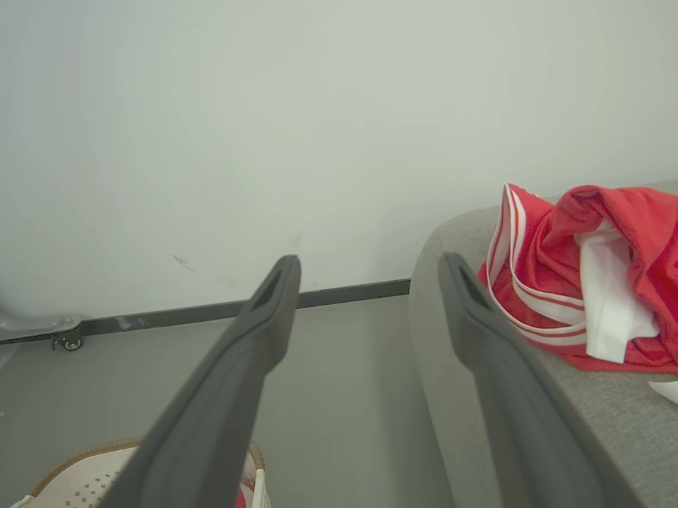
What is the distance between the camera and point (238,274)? ~87.9 centimeters
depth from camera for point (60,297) ~89.4 centimeters
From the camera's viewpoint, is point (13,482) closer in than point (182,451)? no
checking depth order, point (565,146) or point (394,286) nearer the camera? point (565,146)
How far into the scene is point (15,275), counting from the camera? ~85.6 centimeters
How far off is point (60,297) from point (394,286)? ~85.9 centimeters
